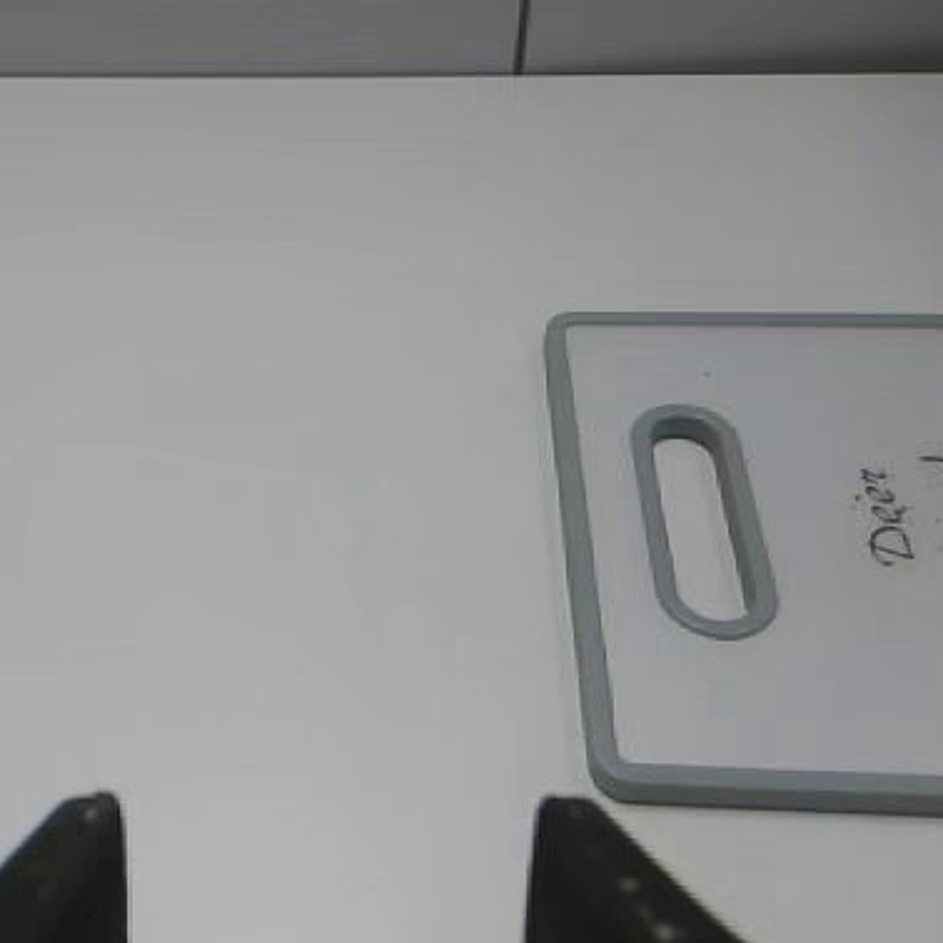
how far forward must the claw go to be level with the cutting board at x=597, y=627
27.6 cm
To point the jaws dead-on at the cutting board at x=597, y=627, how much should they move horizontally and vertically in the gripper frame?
Right: 9.5 cm, down: 9.2 cm
